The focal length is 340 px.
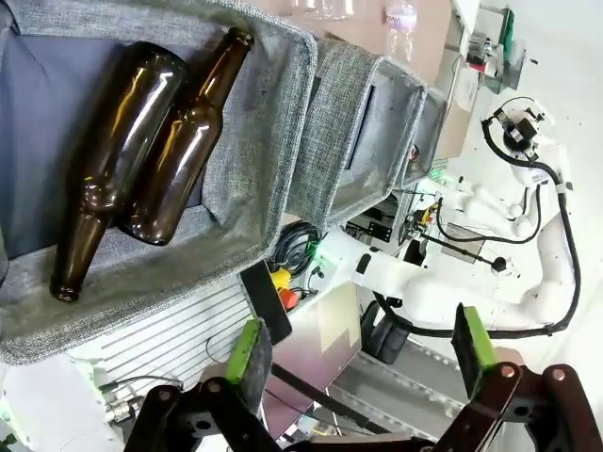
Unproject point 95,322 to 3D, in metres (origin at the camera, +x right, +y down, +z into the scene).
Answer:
(-0.144, 0.064, 0.204)

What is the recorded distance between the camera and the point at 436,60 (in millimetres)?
844

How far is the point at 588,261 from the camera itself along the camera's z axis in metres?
2.615

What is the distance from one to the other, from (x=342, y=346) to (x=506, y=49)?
1.969 meters

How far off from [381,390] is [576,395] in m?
3.492

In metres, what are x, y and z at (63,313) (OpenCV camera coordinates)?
(-0.175, 0.060, 0.203)

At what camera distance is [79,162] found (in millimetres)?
196

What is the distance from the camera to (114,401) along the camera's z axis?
1.530ft

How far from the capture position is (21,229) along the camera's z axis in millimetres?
191

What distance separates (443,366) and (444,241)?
1.852 metres

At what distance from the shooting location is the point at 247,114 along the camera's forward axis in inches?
13.02

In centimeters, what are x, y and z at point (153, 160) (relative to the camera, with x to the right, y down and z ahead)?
(-11.0, -5.2, 23.4)

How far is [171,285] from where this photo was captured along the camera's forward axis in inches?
10.61

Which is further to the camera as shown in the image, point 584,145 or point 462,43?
point 584,145

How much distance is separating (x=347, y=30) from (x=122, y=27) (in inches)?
13.71

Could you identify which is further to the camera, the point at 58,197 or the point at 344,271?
the point at 344,271

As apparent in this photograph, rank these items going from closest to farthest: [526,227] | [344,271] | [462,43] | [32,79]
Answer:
[32,79] → [344,271] → [462,43] → [526,227]

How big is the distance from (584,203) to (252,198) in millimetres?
3560

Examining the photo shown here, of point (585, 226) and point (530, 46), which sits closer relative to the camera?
point (530, 46)

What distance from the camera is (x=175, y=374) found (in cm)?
64.6

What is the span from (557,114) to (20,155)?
3604 mm

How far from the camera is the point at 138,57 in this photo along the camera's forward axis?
0.613ft

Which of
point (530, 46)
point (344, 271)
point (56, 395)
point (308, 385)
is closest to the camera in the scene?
point (56, 395)
